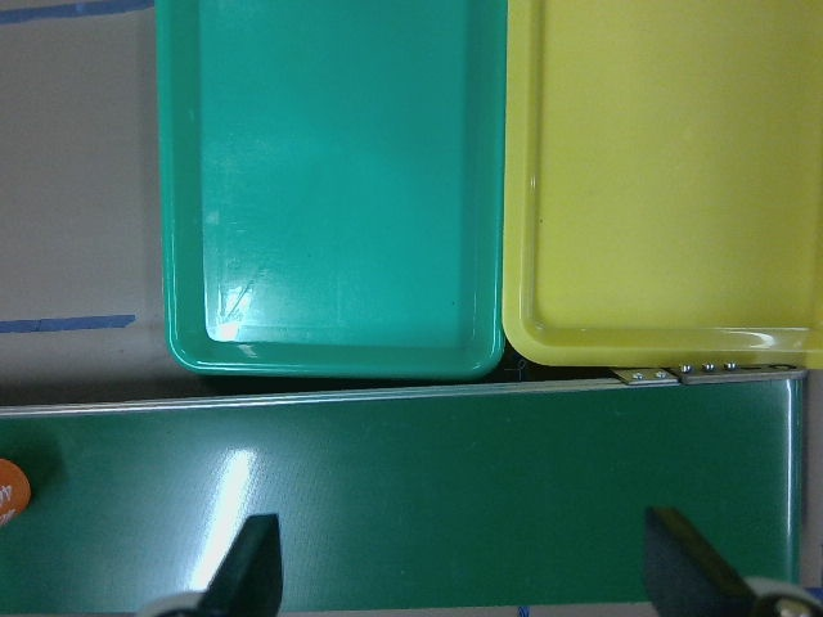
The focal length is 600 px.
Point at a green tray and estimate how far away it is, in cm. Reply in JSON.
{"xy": [332, 127], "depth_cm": 44.6}
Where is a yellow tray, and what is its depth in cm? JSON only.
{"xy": [664, 121], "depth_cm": 43.2}
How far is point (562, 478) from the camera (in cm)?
39.8
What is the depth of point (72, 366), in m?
0.482
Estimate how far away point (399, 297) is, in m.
0.457
